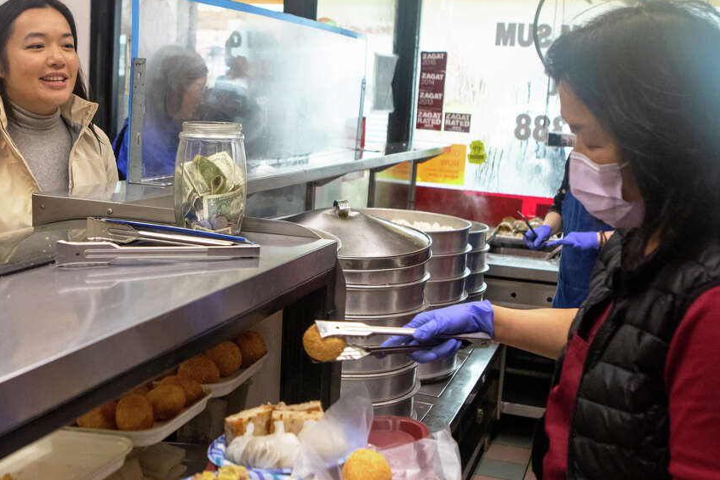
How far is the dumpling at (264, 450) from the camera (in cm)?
136.9
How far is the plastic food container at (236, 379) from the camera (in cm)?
156.3
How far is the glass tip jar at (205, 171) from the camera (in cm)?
166.7
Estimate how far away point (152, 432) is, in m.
1.318
